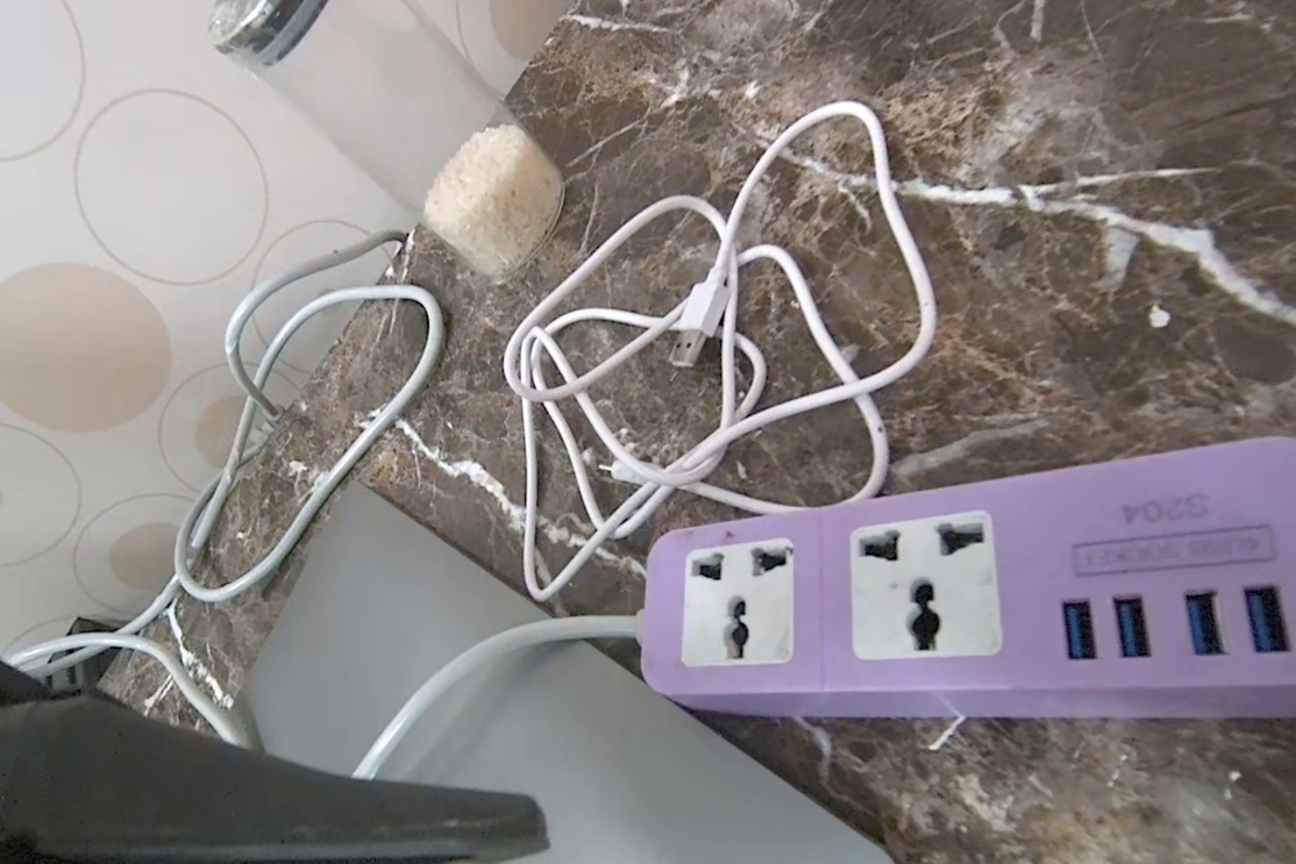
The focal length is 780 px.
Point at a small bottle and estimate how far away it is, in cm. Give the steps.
Location: (318, 21)
Edge pixels: (329, 139), (447, 41)
Apparent size = √((447 - 329)² + (139 - 41)²) = 153 px
True size ≈ 6.3 cm
Distance = focal length × true size / apparent size = 780 × 6.3 / 153 = 32.1 cm
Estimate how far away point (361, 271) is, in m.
0.499
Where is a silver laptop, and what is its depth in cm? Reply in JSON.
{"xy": [660, 806], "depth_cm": 23.7}
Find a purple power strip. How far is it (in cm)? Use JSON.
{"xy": [1132, 587], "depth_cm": 16.9}
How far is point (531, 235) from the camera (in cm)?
38.3
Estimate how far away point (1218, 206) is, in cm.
21.1
